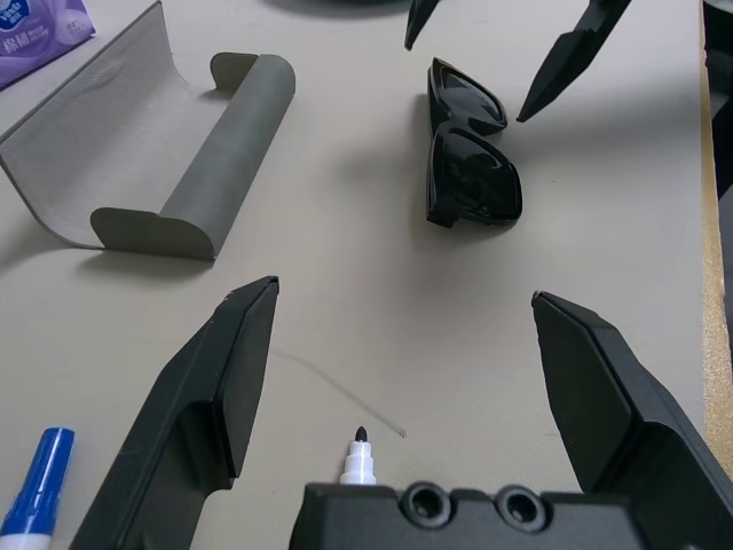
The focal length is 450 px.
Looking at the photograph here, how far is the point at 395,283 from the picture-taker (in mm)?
213

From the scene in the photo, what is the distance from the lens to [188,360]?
0.085 metres

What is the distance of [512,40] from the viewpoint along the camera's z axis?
1.213 ft

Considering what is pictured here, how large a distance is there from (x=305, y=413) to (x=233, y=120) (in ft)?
0.542

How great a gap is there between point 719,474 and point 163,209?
208 millimetres

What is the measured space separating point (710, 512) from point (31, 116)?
0.258m

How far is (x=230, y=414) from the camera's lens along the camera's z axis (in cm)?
8.3

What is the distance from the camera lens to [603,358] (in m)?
0.090

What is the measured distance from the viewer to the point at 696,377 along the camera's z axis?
0.182 metres

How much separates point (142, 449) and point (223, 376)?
18 millimetres

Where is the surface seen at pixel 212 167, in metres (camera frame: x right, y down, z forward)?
(-0.076, -0.054, 0.223)

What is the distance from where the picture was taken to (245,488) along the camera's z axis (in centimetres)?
15.6

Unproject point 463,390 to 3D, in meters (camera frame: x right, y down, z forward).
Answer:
(0.039, 0.045, 0.179)

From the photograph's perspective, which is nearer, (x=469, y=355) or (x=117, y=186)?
(x=469, y=355)

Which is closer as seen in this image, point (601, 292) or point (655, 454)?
point (655, 454)

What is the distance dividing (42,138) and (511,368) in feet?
0.757

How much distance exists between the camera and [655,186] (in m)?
0.257

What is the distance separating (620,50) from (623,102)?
81 millimetres

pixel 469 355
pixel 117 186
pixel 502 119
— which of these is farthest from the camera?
pixel 502 119

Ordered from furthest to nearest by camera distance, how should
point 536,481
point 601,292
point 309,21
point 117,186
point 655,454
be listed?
1. point 309,21
2. point 117,186
3. point 601,292
4. point 536,481
5. point 655,454

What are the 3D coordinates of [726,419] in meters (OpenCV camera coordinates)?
(0.138, 0.055, 0.171)

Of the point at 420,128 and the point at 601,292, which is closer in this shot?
the point at 601,292

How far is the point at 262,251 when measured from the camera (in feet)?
0.739
